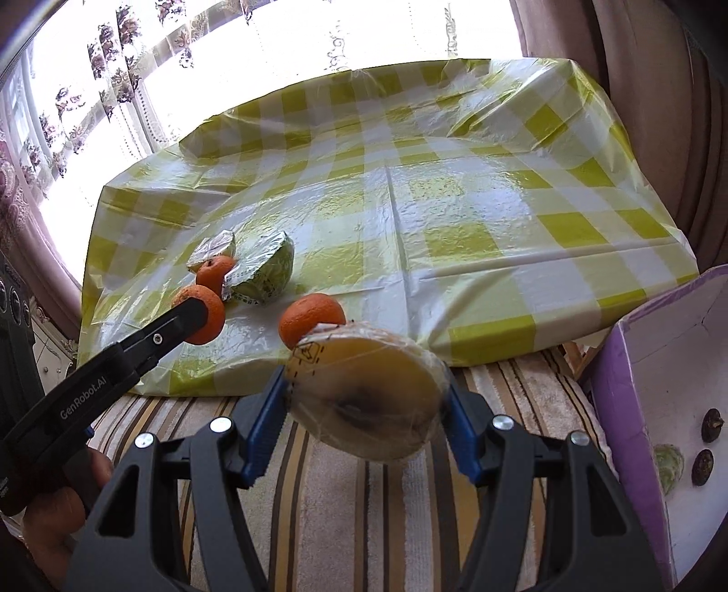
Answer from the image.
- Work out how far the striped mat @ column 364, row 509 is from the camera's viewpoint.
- It's roughly 4.1 inches from the lens.
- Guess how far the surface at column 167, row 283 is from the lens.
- 12.0 inches.
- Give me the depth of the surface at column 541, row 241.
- Depth: 7.7 inches.
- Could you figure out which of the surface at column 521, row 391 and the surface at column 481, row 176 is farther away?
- I think the surface at column 481, row 176.
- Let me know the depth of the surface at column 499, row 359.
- The surface at column 499, row 359 sits about 6.3 inches away.
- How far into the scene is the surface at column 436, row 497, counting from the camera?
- Close to 4.0 inches.
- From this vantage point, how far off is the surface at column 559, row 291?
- Roughly 6.3 inches from the viewpoint.
